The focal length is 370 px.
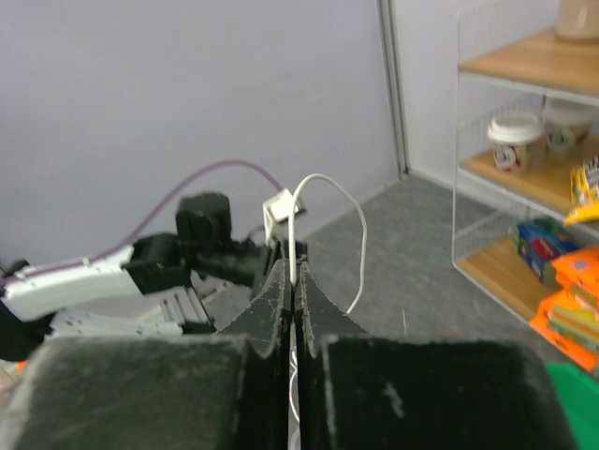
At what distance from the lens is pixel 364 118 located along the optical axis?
101.1cm

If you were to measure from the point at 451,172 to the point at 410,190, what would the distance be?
118mm

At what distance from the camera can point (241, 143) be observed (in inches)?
33.98

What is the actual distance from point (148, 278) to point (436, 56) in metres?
0.794

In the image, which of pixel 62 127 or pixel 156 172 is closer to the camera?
pixel 62 127

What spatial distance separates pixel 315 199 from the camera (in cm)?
104.3

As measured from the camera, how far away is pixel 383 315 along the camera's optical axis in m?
0.717

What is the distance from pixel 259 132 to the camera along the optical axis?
872mm

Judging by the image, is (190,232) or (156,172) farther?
(156,172)

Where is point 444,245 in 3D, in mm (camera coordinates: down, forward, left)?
(44, 828, -332)

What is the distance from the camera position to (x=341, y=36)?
873mm

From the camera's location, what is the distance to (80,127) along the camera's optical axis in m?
0.684

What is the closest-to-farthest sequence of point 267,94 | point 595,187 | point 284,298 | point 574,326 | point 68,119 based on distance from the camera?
point 284,298 < point 595,187 < point 574,326 < point 68,119 < point 267,94

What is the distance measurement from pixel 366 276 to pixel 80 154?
0.637 meters

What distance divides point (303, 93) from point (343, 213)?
339 mm

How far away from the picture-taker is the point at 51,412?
0.100ft

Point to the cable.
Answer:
(291, 234)

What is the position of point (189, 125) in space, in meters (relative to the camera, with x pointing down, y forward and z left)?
(-0.215, 0.784, 0.233)
